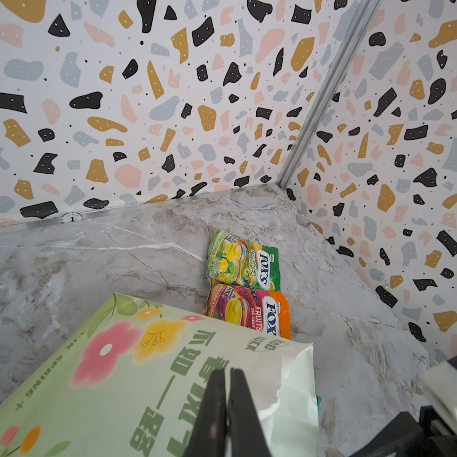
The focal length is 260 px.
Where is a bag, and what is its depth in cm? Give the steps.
Pixel: (257, 310)
Edge pixels: (207, 302), (289, 316)
Span in pixels = √((289 - 207)² + (316 - 302)²) = 83 px
True span ≈ 15.9 cm
Distance = focal length × true span / span in pixels = 260 × 15.9 / 83 = 49.8 cm
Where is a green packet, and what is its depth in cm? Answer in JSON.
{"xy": [242, 262], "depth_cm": 51.7}
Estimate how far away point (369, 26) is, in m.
0.574
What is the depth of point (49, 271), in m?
0.421
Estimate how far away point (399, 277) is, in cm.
64.0
